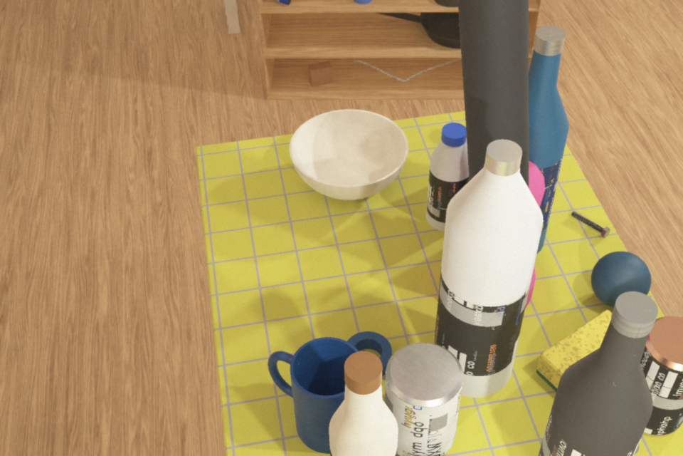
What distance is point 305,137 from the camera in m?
1.17

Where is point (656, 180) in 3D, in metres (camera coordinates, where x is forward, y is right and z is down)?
(2.414, 0.886, -0.133)

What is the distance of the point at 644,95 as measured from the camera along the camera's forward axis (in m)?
2.69

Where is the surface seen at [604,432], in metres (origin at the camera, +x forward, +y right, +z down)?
(0.680, 0.208, 0.162)

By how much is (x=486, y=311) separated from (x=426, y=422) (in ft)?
0.39

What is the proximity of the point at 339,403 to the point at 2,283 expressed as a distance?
1.63 meters

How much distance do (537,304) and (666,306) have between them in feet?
4.04

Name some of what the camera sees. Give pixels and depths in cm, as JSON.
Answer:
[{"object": "mug", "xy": [317, 378], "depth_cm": 90.1}, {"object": "bottle", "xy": [487, 270], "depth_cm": 77.8}]

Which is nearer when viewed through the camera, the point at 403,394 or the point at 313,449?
the point at 403,394

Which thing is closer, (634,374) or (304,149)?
(634,374)

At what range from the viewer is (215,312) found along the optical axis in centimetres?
101.4

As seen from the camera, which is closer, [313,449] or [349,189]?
[313,449]

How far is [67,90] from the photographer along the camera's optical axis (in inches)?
108.92

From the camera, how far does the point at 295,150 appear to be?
114.8 cm

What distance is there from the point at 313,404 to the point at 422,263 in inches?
11.84

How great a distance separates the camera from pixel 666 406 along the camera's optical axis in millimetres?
846

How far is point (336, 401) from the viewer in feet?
2.67

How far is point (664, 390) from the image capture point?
830 millimetres
